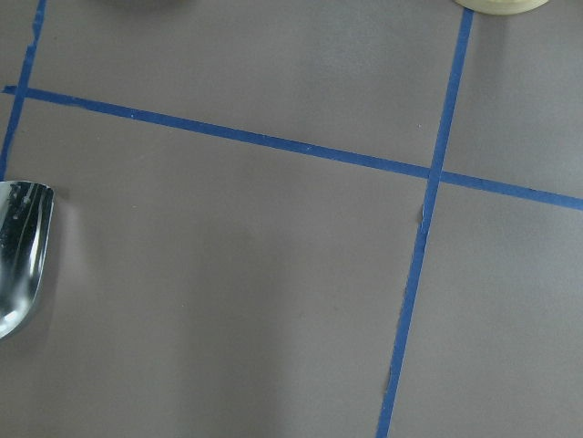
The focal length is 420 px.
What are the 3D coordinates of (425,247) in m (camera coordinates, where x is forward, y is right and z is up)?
(0.383, 0.121, -0.027)

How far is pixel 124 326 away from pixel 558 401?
399 millimetres

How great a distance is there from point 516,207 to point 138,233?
347mm

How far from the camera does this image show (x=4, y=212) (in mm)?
382

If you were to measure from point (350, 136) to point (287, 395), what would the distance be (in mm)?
244

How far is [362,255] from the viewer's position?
38.5 cm

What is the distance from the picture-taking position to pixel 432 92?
0.389 meters

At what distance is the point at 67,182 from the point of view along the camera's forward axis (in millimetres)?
399

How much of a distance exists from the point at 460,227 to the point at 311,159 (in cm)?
15.0

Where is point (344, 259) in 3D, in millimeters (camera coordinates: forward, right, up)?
(385, 48, -38)

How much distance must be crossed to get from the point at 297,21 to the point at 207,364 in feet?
1.082

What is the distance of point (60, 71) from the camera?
1.323ft

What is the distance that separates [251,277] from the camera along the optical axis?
38.8cm

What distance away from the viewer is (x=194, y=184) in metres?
0.393

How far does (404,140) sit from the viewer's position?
0.388m

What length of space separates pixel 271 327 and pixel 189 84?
9.41 inches

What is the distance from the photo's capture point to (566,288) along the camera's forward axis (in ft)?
1.238

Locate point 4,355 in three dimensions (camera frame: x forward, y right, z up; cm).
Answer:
(39.4, -27.1, -13.0)
